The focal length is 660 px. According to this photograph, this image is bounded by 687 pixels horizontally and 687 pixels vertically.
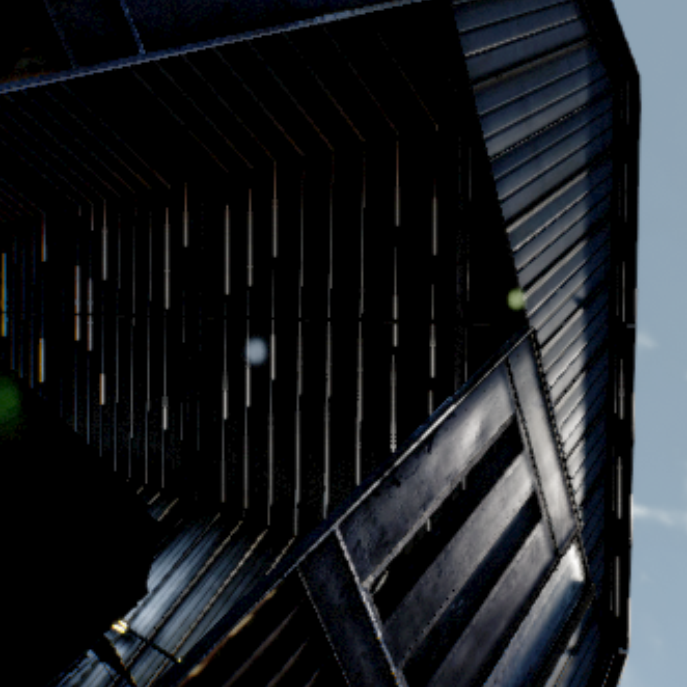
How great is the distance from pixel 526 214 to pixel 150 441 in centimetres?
2273

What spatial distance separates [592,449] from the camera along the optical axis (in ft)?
45.9

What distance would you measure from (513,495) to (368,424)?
936cm

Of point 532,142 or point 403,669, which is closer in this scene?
point 403,669

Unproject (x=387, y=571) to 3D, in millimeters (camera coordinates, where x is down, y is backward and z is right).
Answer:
(6777, -19839, 1383)

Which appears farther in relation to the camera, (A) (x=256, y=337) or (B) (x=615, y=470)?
(A) (x=256, y=337)

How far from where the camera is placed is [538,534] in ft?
39.8

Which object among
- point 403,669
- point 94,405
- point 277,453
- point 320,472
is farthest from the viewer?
point 94,405

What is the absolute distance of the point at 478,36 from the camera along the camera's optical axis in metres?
10.6

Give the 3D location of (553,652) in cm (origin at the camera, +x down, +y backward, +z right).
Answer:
(599, -1269, 410)

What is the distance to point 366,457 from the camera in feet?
67.8

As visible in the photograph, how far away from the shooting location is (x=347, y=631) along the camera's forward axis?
8731mm

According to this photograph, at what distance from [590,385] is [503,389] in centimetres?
375

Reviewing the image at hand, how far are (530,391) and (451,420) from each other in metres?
2.38

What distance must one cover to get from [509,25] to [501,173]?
2.61 metres

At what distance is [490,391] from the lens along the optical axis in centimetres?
1085

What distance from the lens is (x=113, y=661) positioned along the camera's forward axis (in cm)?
2019

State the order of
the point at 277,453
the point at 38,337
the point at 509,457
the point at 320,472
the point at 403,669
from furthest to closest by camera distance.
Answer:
the point at 38,337 → the point at 277,453 → the point at 320,472 → the point at 509,457 → the point at 403,669

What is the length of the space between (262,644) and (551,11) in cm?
1174

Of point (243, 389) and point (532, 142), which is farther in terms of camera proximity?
point (243, 389)

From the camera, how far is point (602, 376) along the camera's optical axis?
14.3 m

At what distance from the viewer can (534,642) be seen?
12.4 m

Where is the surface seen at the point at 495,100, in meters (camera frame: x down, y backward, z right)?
(-4.11, -10.96, 2.61)
